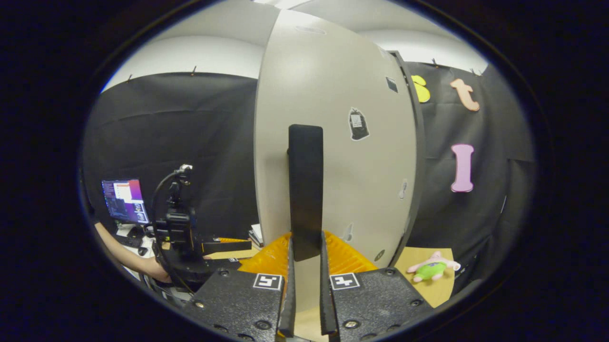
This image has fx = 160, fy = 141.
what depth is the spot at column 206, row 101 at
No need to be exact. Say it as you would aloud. fifty-four centimetres
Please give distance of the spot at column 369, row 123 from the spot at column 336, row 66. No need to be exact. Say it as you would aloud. eleven centimetres
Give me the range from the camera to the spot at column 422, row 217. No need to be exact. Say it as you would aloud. sixty-eight centimetres
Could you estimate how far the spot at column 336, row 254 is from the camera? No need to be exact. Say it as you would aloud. ten centimetres
